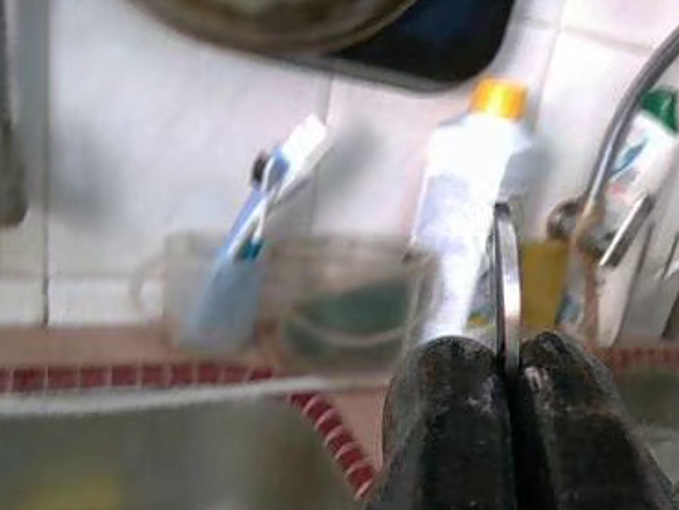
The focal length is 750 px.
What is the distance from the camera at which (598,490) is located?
0.06 metres

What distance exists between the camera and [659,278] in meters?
0.70

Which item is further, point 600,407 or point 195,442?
point 195,442

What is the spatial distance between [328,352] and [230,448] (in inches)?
3.91

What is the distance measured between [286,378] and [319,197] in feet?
0.51

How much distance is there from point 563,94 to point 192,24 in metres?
0.33

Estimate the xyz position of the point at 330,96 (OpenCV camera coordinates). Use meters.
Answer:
(-0.006, -0.121, 0.582)

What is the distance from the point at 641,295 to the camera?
0.70m

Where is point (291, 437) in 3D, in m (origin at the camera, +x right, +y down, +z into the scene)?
(-0.033, 0.128, 0.518)

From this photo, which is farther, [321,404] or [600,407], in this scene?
[321,404]

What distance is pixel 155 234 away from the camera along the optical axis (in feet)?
1.89

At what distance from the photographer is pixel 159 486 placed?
537 millimetres

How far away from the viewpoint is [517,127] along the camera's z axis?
557 mm

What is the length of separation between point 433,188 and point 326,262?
4.32 inches

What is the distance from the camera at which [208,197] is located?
579 mm

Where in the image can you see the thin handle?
[508, 280]

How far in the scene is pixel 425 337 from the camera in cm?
59.1

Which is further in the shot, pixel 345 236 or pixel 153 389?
pixel 345 236
